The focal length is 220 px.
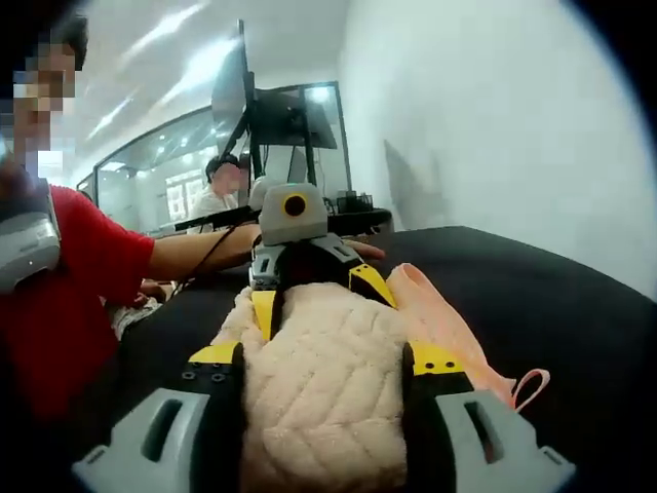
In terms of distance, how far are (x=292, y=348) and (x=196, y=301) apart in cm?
24.3

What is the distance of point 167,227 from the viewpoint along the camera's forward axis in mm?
2332

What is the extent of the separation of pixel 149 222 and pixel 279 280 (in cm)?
326.2

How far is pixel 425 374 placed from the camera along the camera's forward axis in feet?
0.238

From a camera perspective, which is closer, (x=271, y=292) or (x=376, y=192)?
(x=271, y=292)

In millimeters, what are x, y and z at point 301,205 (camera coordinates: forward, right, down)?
(243, -30, -46)

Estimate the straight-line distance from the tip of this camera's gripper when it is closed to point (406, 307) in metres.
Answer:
0.062

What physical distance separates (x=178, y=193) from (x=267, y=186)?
2.819 metres

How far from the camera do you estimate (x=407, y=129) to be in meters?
0.822

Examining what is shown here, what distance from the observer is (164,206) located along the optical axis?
2.279 metres

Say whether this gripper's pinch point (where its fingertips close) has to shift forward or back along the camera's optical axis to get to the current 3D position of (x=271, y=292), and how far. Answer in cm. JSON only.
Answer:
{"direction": "forward", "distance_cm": 4.6}

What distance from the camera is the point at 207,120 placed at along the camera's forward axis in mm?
2038

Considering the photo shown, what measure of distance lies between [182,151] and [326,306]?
118.18 inches

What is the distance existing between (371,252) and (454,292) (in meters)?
0.147

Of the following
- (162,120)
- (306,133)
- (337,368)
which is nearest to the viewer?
(337,368)

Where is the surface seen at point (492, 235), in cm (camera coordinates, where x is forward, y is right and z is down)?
(43.1, 41.6, -2.6)

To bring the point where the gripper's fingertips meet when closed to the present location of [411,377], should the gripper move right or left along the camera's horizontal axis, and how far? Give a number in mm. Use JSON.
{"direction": "right", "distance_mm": 25}

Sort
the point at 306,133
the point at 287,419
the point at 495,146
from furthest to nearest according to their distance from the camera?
the point at 306,133 → the point at 495,146 → the point at 287,419

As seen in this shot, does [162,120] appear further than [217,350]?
Yes

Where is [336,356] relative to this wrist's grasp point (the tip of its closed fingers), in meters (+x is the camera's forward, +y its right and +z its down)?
(-0.036, -0.007, -0.004)

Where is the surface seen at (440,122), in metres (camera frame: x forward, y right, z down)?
(0.562, 0.377, -0.411)

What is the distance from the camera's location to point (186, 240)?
34.7 centimetres

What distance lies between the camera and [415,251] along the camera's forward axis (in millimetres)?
398

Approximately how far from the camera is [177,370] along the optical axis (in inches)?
4.98

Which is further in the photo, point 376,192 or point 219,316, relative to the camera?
point 376,192

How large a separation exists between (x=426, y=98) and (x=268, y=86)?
227.0cm

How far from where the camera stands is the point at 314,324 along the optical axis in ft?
0.424
